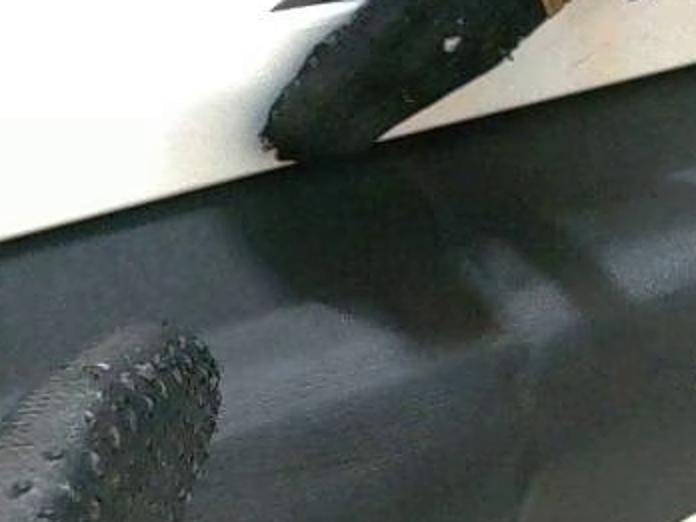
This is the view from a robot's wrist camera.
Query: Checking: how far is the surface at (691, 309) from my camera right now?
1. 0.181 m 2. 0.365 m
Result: 1.
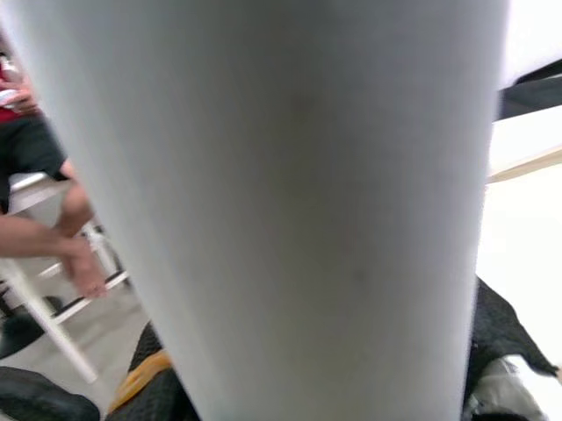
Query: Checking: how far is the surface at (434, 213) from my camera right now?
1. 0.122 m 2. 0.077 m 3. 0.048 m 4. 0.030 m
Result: 3.
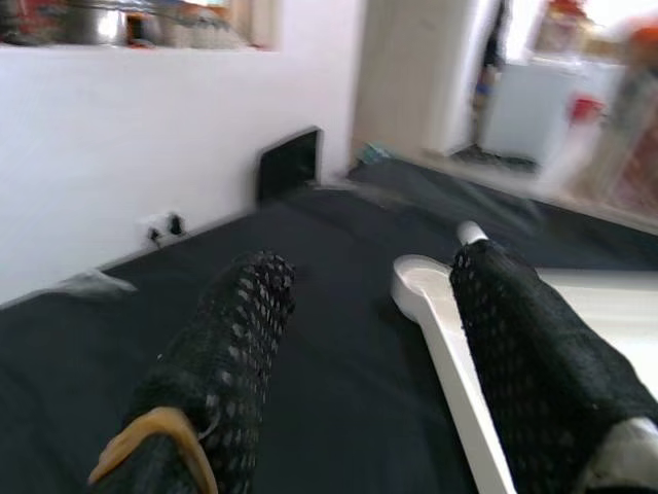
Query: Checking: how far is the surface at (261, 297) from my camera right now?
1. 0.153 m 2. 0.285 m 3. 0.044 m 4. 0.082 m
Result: 4.
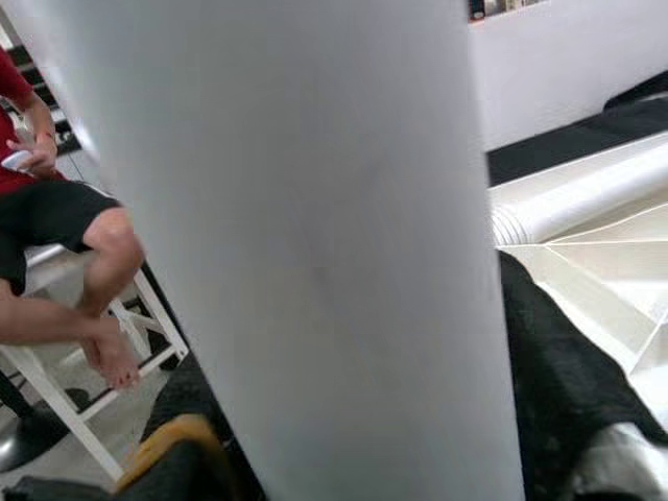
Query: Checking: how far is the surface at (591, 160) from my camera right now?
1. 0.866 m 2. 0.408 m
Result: 2.
